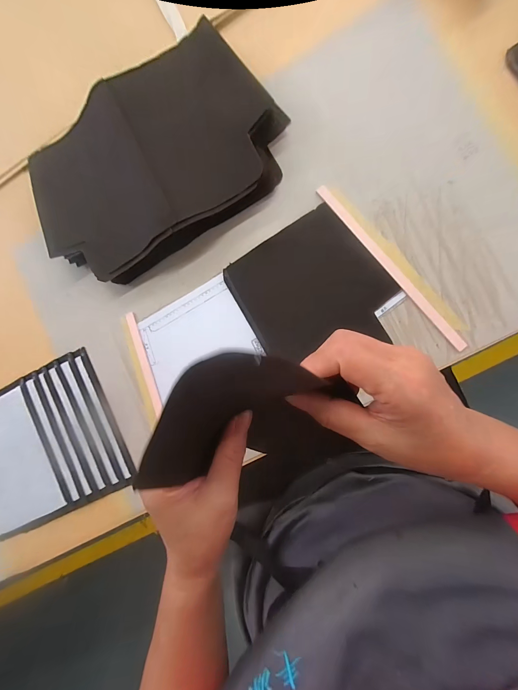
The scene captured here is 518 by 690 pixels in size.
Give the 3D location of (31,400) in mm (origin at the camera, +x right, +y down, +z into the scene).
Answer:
(-280, 68, 359)

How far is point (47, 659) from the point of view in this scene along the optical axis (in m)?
1.639

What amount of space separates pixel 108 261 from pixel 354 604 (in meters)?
0.384

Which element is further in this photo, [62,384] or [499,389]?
[499,389]

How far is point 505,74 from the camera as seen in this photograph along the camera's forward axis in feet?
0.933

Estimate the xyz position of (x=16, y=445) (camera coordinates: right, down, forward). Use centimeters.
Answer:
(-29.2, 12.1, 35.2)

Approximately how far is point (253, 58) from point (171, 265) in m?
0.237

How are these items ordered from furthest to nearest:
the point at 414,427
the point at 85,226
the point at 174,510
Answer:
the point at 85,226, the point at 174,510, the point at 414,427

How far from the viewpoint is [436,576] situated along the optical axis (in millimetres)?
201

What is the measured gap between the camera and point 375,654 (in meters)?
0.174

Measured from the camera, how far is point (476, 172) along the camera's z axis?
0.289 meters

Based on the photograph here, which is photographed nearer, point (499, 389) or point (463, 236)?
point (463, 236)

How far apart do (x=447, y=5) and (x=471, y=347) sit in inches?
13.36

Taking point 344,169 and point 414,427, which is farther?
point 344,169

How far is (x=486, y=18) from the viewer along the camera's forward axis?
0.287 meters

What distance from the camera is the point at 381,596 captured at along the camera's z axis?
0.208m

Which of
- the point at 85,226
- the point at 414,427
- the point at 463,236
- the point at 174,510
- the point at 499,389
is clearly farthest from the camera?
the point at 499,389

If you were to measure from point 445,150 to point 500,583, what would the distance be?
1.195 feet

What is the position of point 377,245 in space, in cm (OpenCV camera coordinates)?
(12.2, -10.3, 30.2)

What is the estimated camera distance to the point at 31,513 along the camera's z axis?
0.352 metres

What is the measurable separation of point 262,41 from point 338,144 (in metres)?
0.136

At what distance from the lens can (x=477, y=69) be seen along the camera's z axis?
0.948ft

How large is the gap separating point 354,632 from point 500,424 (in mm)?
176
